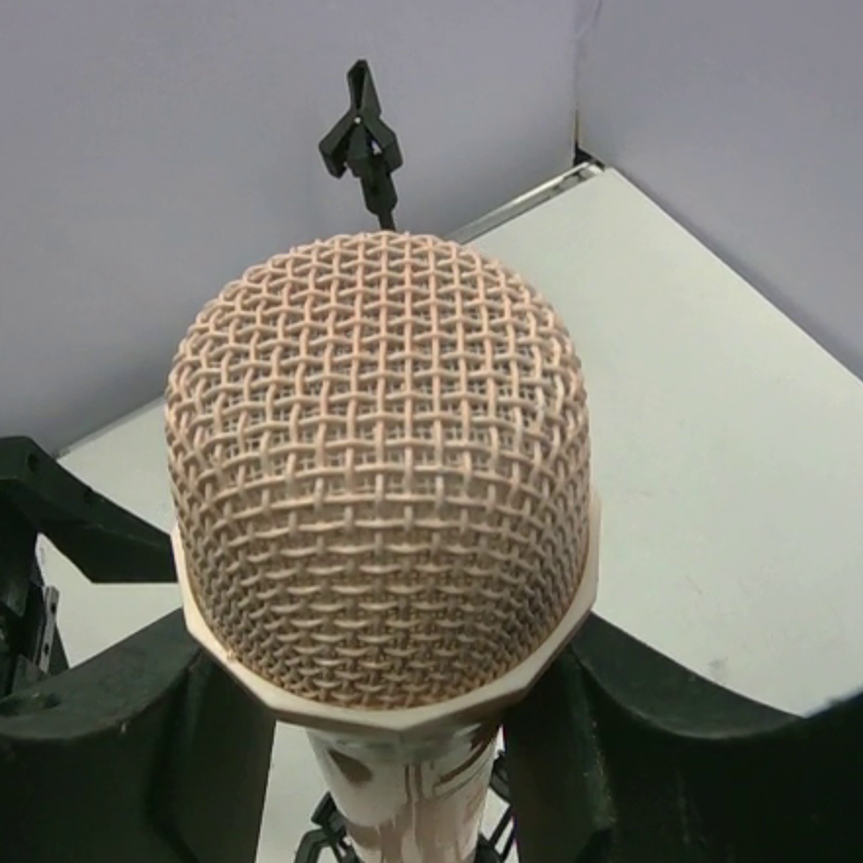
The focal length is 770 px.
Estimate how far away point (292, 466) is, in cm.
7.0
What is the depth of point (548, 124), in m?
0.84
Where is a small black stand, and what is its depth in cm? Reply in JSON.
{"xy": [359, 147], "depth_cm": 50.2}
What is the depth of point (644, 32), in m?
0.68
